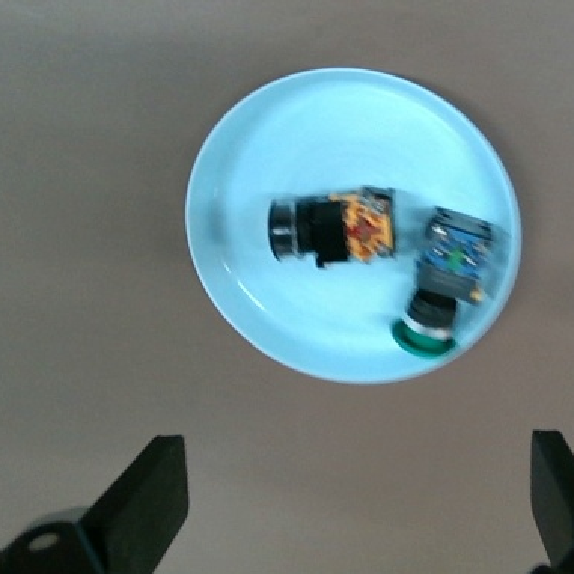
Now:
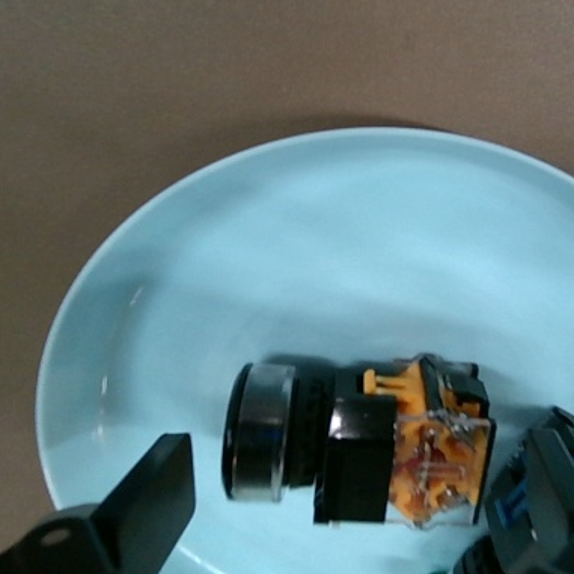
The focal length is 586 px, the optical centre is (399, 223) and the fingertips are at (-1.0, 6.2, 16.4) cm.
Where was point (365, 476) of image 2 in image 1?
[333, 237]
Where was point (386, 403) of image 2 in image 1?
[337, 201]
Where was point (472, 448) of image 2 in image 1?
[383, 217]
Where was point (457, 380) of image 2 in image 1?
[377, 191]
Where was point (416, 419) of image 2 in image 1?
[353, 206]
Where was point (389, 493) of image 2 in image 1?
[346, 245]
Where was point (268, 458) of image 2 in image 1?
[288, 238]
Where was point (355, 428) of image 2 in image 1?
[324, 215]
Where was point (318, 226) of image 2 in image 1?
[298, 127]
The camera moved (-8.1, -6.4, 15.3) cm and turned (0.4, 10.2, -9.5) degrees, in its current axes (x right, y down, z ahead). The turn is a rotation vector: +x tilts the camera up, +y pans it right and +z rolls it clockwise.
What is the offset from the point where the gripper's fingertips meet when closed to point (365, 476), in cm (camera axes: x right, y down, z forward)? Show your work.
Same point in image 1: (333, 237)
Lens distortion: small
With the camera's turn undone = (333, 237) rotated by (-0.4, -10.2, 9.5) degrees = (223, 221)
Shift in y = 221 - 476 = -255 px
Pixels from centre = 221 - 223 = -2 px
Depth = (focal length × move down - pixels from centre × move ahead) / shift = (586 × (-6.4) - (-2) × 15.3) / (-255) = (-3750.4 - (-30.6)) / (-255) = -3719.8 / (-255) = 14.6 cm
Right of the camera = (x - centre x) × depth / focal length = (365 - 399) × 14.6 / 586 = -0.8 cm
Down from the camera = (y - centre y) × depth / focal length = (476 - 223) × 14.6 / 586 = 6.3 cm
Offset = (right, down, depth) - fingertips = (-0.8, 6.3, 14.6) - (-1.0, 6.2, 16.4) = (0.2, 0.1, -1.8) cm
Between the fingers? yes
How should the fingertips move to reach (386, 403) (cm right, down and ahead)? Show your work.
Same point in image 1: (337, 201)
Lens distortion: small
With the camera's turn undone = (337, 201) rotated by (-0.4, -10.2, 9.5) degrees = (233, 185)
Shift in y = 185 - 403 = -218 px
Pixels from centre = 185 - 223 = -38 px
Depth = (focal length × move down - pixels from centre × move ahead) / shift = (586 × (-6.4) - (-38) × 15.3) / (-218) = (-3750.4 - (-581.4)) / (-218) = -3169 / (-218) = 14.5 cm
Right of the camera = (x - centre x) × depth / focal length = (386 - 399) × 14.5 / 586 = -0.3 cm
Down from the camera = (y - centre y) × depth / focal length = (403 - 223) × 14.5 / 586 = 4.5 cm
Offset = (right, down, depth) - fingertips = (-0.3, 4.5, 14.5) - (-1.0, 6.2, 16.4) = (0.7, -1.7, -1.9) cm
Between the fingers? no
